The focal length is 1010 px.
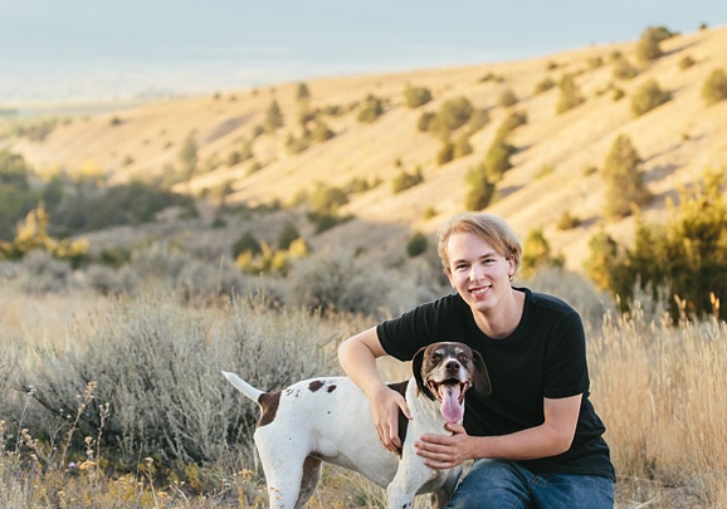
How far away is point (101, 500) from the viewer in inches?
186

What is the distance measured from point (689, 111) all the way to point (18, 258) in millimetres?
21479

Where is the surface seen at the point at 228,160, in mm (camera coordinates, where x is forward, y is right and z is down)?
(57337, -7660, -5339)

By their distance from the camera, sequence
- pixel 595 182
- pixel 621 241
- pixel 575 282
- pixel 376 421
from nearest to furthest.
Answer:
1. pixel 376 421
2. pixel 575 282
3. pixel 621 241
4. pixel 595 182

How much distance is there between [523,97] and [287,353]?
39.3 meters

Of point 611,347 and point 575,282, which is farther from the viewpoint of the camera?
point 575,282

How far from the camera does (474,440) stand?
3.78 m

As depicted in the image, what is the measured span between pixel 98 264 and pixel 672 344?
15180mm

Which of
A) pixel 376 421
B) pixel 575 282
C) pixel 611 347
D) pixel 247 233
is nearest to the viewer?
pixel 376 421

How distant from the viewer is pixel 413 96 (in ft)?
162

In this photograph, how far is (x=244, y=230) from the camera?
37.9 meters

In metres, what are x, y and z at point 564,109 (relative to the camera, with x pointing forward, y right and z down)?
(38.79, 7.63, -5.50)

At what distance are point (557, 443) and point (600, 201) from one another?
2589cm

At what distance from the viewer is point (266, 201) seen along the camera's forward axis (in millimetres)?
44363

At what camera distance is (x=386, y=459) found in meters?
4.00

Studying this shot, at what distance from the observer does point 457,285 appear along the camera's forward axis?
3.89 meters

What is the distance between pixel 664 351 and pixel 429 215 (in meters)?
26.6

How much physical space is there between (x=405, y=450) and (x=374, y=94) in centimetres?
5650

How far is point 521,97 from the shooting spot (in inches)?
1746

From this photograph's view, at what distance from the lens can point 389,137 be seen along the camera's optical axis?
4647cm

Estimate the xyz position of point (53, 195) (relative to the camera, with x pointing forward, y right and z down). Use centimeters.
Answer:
(5014, -1541, -294)

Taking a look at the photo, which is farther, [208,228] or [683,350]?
[208,228]

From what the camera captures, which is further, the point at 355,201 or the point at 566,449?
the point at 355,201
